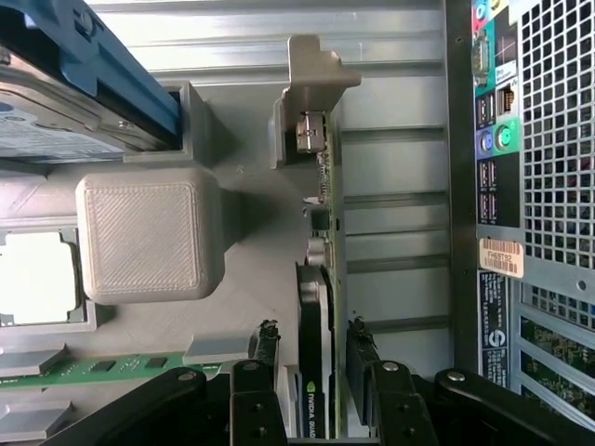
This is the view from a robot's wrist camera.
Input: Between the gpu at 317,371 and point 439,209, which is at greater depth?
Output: point 439,209
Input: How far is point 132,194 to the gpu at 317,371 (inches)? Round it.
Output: 4
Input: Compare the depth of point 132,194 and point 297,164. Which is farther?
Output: point 297,164
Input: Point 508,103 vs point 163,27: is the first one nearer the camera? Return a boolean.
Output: True
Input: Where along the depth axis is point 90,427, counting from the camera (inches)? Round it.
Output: 3
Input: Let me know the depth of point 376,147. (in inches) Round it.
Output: 9
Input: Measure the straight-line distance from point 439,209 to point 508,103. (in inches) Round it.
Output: 3
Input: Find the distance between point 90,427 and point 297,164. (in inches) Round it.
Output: 7
